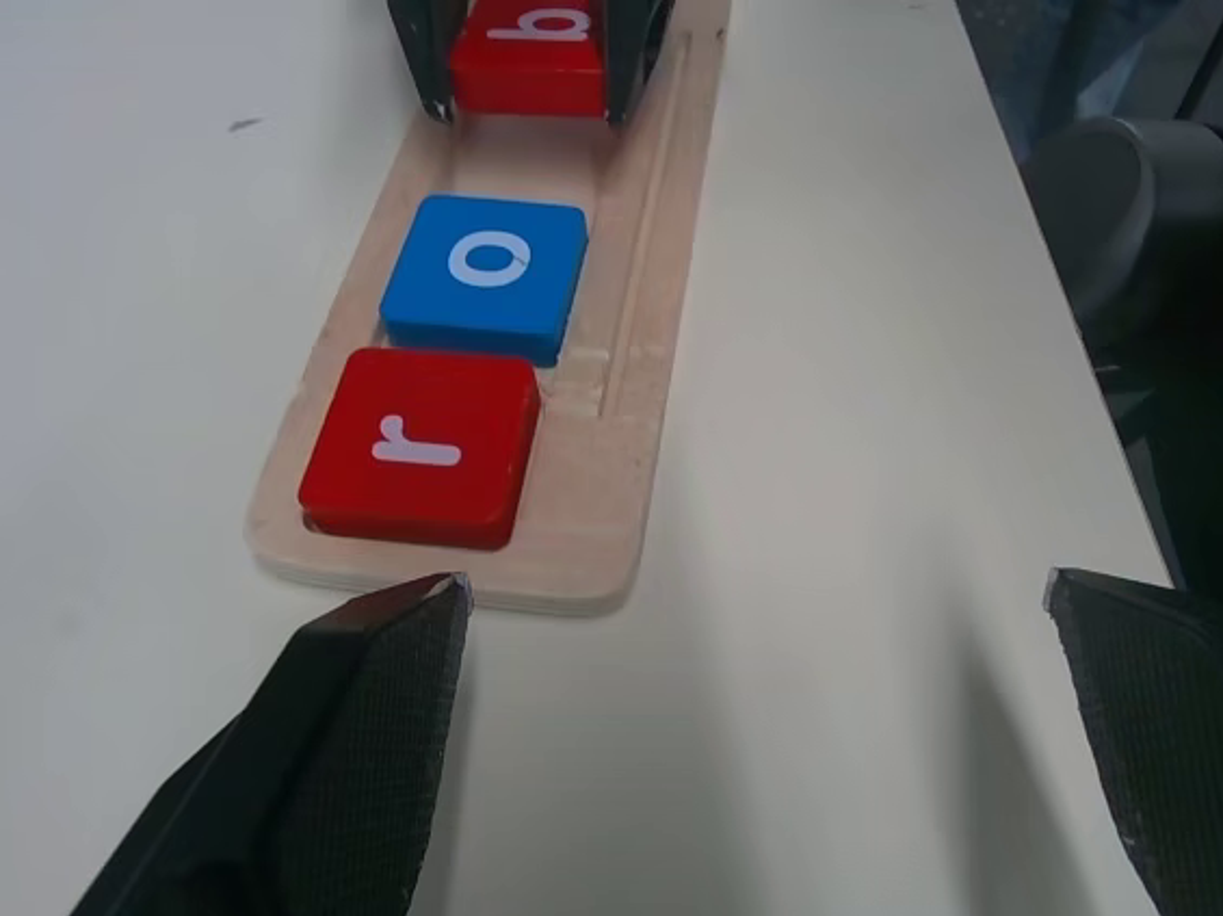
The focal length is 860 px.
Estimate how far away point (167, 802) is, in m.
0.061
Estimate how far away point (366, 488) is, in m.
0.122
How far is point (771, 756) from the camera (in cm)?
12.0
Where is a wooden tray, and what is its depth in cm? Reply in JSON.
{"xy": [570, 561], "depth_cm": 12.7}
